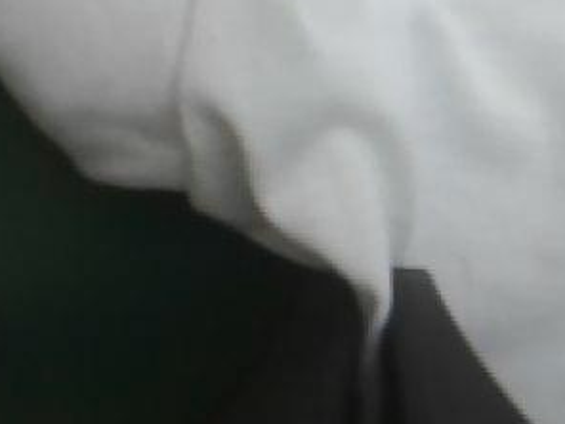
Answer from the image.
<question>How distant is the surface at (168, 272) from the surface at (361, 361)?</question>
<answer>0.035 m or so.</answer>
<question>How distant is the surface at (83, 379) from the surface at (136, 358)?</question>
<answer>0.007 m or so.</answer>
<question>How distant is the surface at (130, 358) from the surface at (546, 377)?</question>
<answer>0.057 m or so.</answer>
